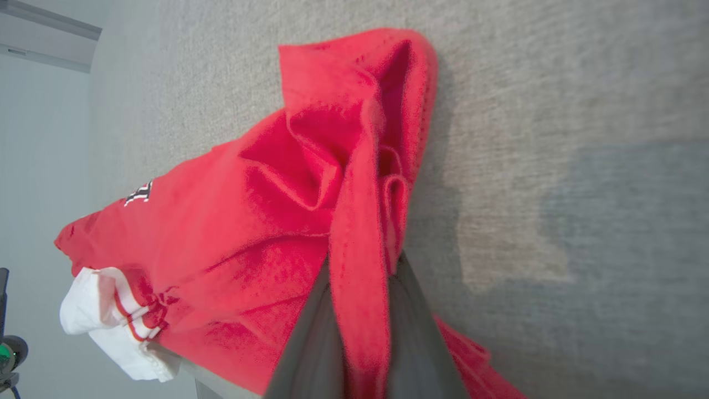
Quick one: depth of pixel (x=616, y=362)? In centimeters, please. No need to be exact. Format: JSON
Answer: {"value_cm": 6}
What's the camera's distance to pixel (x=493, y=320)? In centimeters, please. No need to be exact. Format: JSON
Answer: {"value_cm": 8}
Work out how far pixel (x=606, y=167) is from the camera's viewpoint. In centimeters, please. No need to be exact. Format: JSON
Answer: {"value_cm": 6}
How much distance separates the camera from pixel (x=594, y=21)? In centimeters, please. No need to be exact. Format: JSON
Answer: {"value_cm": 6}
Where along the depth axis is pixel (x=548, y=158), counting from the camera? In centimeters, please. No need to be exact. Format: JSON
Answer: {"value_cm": 7}
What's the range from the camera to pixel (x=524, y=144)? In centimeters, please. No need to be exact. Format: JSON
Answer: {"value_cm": 7}
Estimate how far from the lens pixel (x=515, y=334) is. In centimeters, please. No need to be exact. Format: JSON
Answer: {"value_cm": 8}
